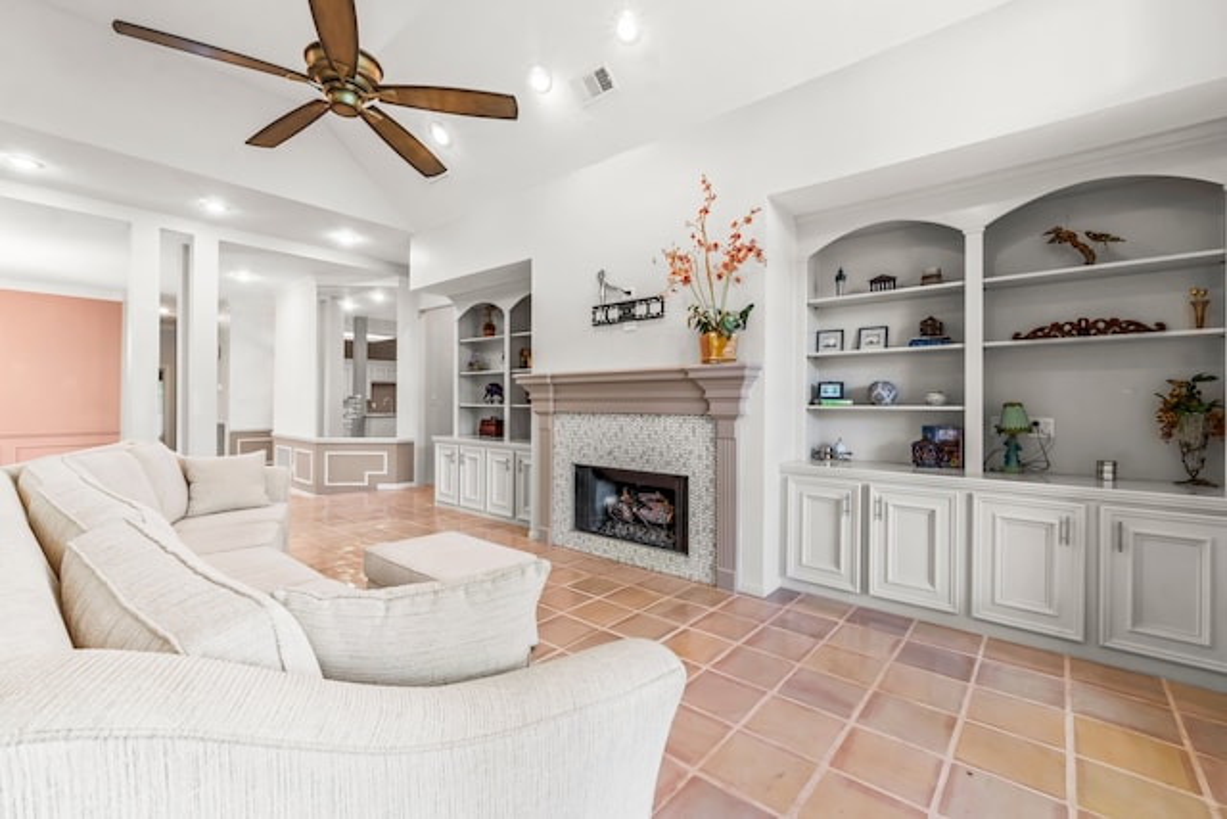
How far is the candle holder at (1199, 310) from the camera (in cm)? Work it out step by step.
Opposite edges: (1199, 287), (1199, 329)
True size ~ 20.5 cm
Size in pixels = 329 - 287 = 42 px
Focal length ~ 550 px
Distance from the camera = focal length * true size / size in pixels = 550 * 20.5 / 42 = 268.5 cm
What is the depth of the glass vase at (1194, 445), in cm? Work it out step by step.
Opposite edges: (1189, 413), (1196, 486)
True size ~ 37.0 cm
Size in pixels = sqrt((1196 - 1189)**2 + (486 - 413)**2) = 73 px
Distance from the camera = focal length * true size / size in pixels = 550 * 37.0 / 73 = 278.8 cm
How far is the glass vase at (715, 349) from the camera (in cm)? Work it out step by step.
Opposite edges: (699, 346), (736, 346)
True size ~ 23.6 cm
Size in pixels = 736 - 699 = 37 px
Distance from the camera = focal length * true size / size in pixels = 550 * 23.6 / 37 = 350.8 cm
